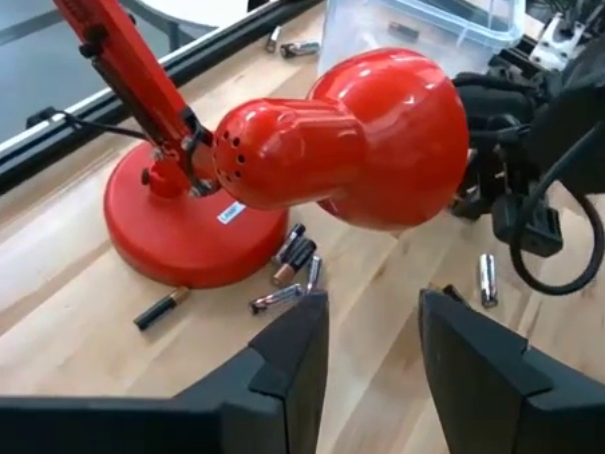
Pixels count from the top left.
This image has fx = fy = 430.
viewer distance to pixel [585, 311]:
39.0 cm
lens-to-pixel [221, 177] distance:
21.1 cm
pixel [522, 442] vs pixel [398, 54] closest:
pixel [522, 442]
